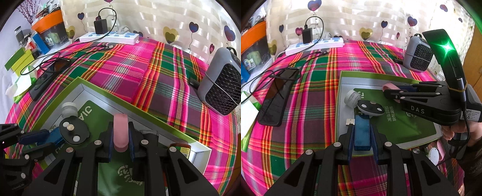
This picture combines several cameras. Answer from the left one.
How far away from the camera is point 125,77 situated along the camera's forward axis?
0.184m

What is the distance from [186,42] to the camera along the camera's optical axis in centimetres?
23.9

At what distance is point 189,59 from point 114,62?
266mm

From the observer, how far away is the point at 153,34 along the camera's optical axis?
289 millimetres

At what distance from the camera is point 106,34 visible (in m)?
0.278

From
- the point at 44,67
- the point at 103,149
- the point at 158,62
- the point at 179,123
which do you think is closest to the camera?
the point at 103,149

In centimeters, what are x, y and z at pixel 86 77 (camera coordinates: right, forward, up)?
(-7.3, 19.1, 5.1)

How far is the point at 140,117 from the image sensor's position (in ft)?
0.384

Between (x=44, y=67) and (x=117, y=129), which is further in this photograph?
(x=44, y=67)

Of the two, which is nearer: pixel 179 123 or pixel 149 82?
pixel 179 123

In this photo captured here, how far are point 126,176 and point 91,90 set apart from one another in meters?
0.141

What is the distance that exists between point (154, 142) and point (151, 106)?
67mm

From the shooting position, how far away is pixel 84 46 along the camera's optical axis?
299 mm

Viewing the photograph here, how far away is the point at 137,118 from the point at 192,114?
0.366 ft

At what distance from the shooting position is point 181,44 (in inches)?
10.24

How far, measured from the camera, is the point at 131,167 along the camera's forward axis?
98mm

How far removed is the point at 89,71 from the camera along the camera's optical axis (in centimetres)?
20.4

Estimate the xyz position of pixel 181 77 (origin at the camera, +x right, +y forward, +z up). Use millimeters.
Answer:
(148, 184, 58)

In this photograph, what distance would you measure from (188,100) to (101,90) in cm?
16.5

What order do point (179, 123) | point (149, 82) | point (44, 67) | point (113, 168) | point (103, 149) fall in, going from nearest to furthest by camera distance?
point (103, 149) → point (113, 168) → point (179, 123) → point (149, 82) → point (44, 67)

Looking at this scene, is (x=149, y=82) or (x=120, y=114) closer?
(x=120, y=114)

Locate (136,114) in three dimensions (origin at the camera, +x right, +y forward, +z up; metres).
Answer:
(0.021, 0.120, -0.018)

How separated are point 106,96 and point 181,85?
0.158m
